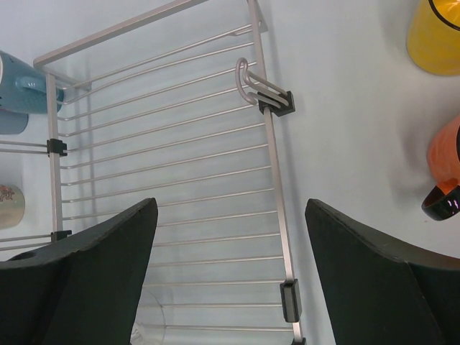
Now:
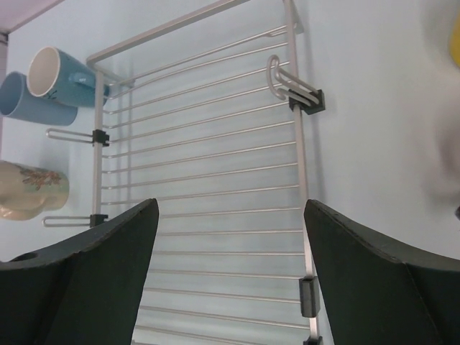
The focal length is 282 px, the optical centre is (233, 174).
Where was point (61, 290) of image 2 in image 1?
on the gripper
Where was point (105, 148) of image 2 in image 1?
[63, 158]
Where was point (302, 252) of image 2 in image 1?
[281, 255]
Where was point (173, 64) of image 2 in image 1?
[133, 65]
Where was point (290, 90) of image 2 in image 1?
[259, 93]
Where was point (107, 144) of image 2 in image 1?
[65, 153]
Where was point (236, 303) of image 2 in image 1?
[217, 312]
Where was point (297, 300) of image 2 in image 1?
[279, 304]
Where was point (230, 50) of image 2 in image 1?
[194, 50]
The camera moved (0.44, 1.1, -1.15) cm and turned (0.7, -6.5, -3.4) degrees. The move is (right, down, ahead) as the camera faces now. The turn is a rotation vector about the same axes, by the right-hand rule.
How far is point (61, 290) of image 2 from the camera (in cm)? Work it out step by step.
Same point in image 1: it moves with the camera, so can't triangulate
Depth by eye ≈ 6.7 cm
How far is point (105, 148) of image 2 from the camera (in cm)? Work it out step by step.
Same point in image 1: (63, 158)
Lens distortion: small
With the camera's turn undone = (63, 158) rotated by (-0.7, 6.5, 3.4) degrees = (105, 154)
Parallax in y = 154 - 148 = 6 px, too small to triangulate
Depth by eye ≈ 49.4 cm
